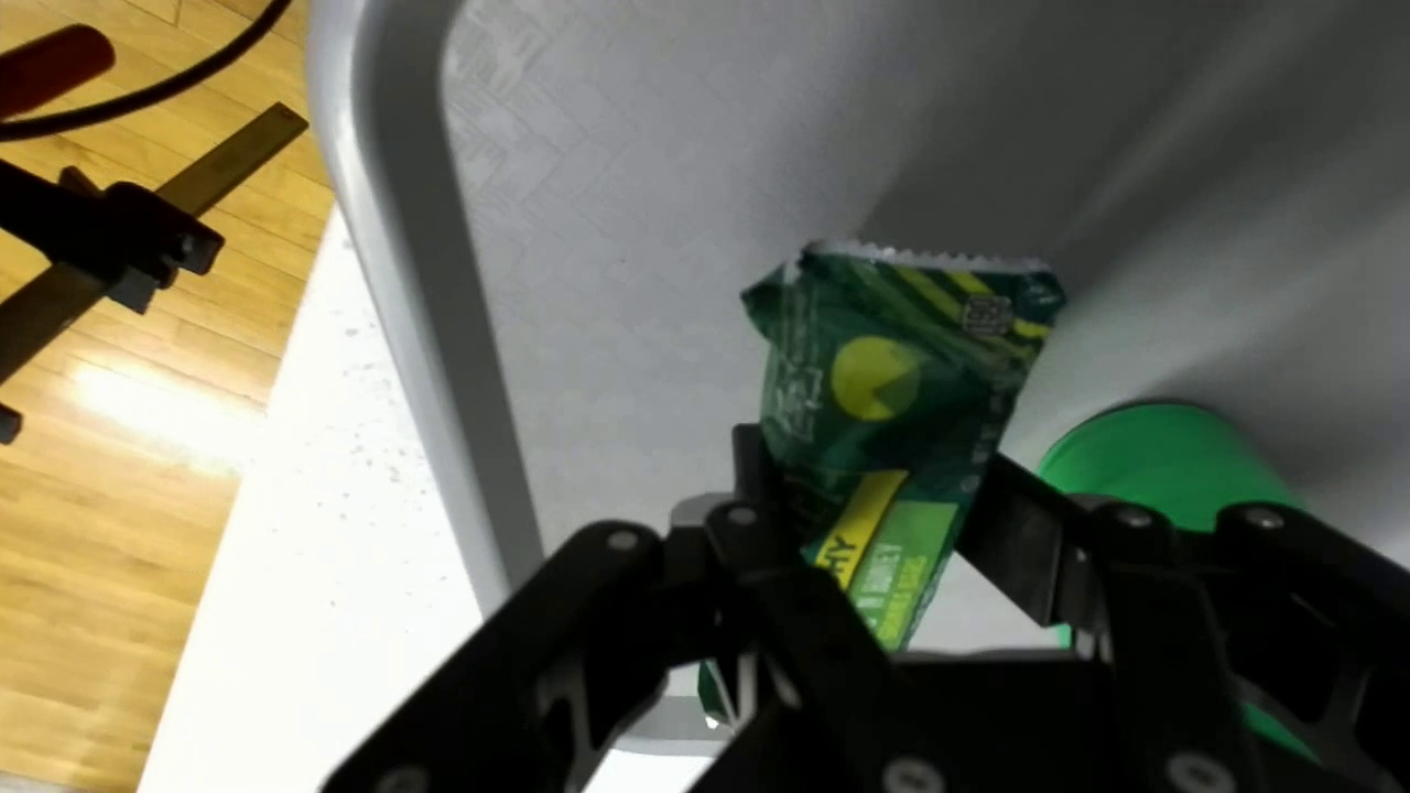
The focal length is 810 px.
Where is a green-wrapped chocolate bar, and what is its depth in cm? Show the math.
Pixel: (903, 332)
Opposite edges: (767, 367), (985, 465)
Size in the image = sqrt((985 - 767)^2 + (465 - 367)^2) = 239 px
Real size ≈ 4.1 cm
Distance = focal length * real size / size in the image = 810 * 4.1 / 239 = 13.9 cm
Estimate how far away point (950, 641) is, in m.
0.300
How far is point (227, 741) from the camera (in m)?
0.366
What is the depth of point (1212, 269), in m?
0.184
